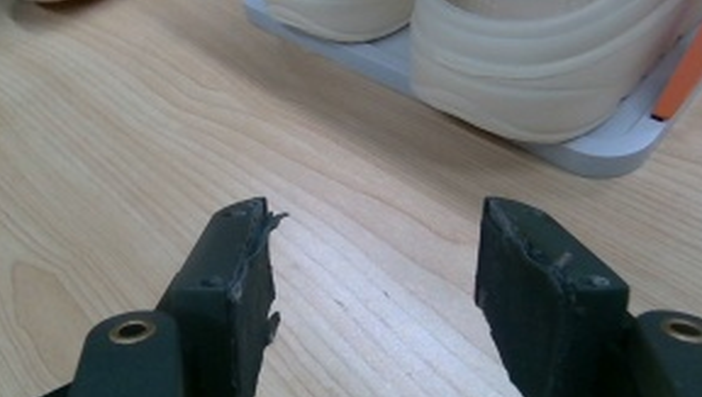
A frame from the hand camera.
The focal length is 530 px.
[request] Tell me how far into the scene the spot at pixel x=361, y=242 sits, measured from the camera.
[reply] 21.2 centimeters
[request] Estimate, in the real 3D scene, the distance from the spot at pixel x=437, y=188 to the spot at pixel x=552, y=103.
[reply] 5.6 centimeters
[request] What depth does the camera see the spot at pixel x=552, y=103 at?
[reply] 18.9 centimeters
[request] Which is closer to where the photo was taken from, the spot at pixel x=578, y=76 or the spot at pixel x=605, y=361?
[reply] the spot at pixel x=605, y=361
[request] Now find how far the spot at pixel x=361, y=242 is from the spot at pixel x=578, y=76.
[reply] 9.8 centimeters
